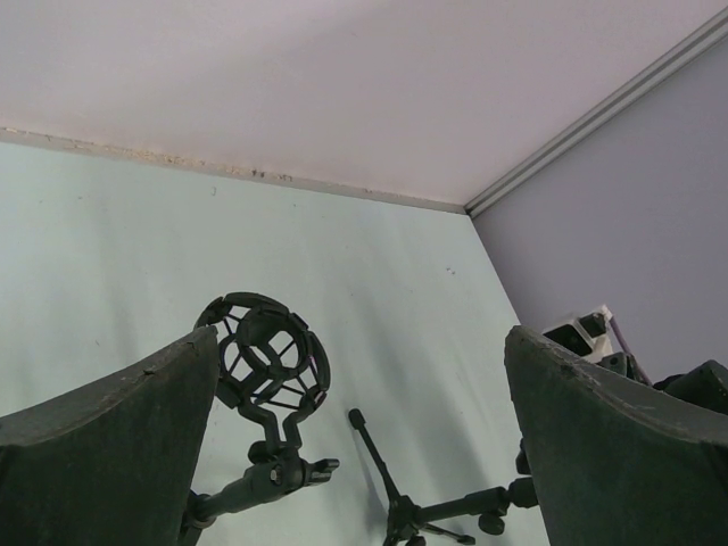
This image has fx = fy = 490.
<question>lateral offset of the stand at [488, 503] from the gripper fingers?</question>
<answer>My estimate is 11.4 cm to the right.</answer>
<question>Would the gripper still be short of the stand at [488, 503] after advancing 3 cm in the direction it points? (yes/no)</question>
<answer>yes</answer>
